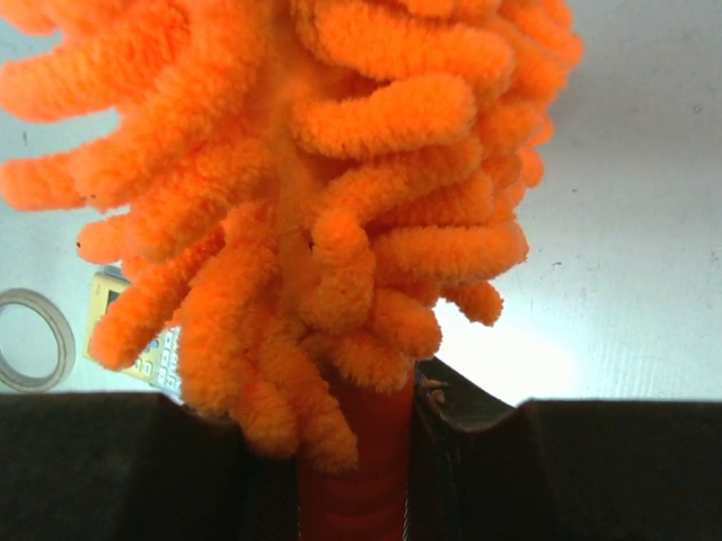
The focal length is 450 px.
Q1. From the camera's point of view, which is nearer: the spot at (698, 232) or the spot at (478, 65)?
A1. I'd say the spot at (478, 65).

Q2. Estimate the true distance between the spot at (276, 414) and the spot at (526, 74).
A2. My estimate is 67 mm.

Q3. Less than 100 mm from the camera: is that where the spot at (270, 211) is? Yes or no?
A3. yes

Q4. nearer the camera? the spot at (81, 271) or the spot at (378, 205)
A4. The spot at (378, 205) is closest.

Q5. how far away is the spot at (276, 414) from the camera in this shot
A5. 65 mm.

Q6. Please determine how far apart the spot at (378, 205) and the spot at (698, 232) are.
A6. Somewhere around 293 mm.

Q7. From this vantage point, how far off is the spot at (526, 74)?
A7. Looks like 73 mm.

